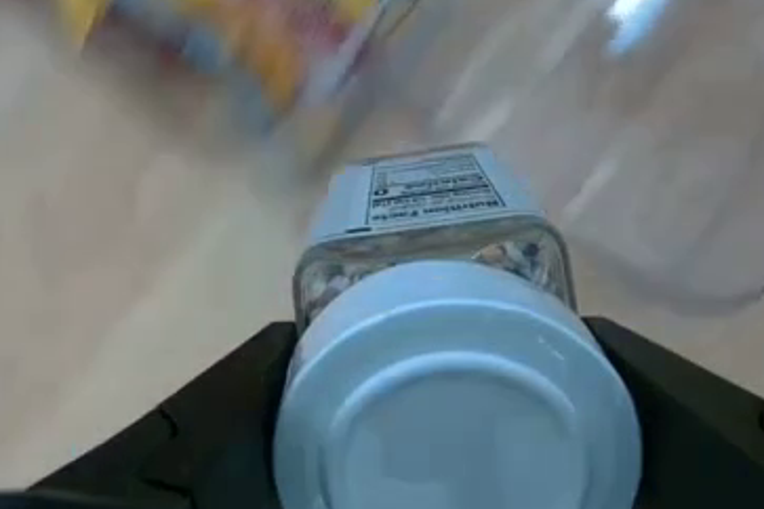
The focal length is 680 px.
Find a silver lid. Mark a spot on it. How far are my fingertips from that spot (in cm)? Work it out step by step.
Where the fingertips would meet: pixel (431, 343), depth: about 11.0 cm
Silver lid: pixel (455, 432), depth: about 7.6 cm
Forward = object depth - fingertip depth = 7.6 - 11.0 = -3.4 cm
Right of the fingertips: about 0.0 cm
Down from the fingertips: about 0.4 cm
Distance = sqrt(forward^2 + right^2 + down^2) = sqrt((-3.4)^2 + 0.0^2 + 0.4^2) = 3.4 cm
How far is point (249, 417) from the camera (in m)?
0.075
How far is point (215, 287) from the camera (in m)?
0.353
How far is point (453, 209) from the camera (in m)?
0.105
